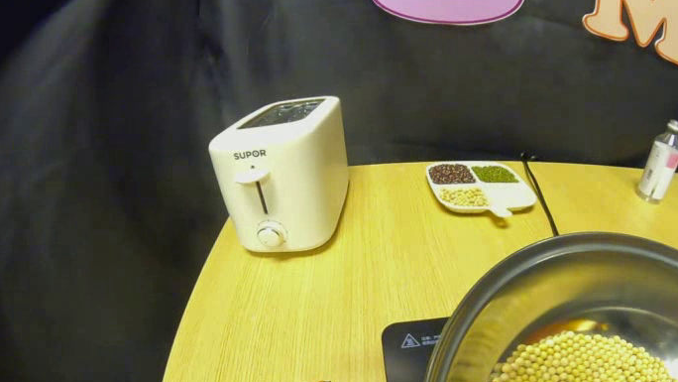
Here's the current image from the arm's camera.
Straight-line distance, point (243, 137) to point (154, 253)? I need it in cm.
Around 26 centimeters.
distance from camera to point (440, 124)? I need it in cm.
Around 56 centimeters.
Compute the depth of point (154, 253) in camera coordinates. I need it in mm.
Around 411 millimeters.
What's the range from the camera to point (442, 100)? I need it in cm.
Around 54 centimeters.
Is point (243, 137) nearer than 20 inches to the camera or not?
Yes.
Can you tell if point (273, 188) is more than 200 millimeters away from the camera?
Yes.
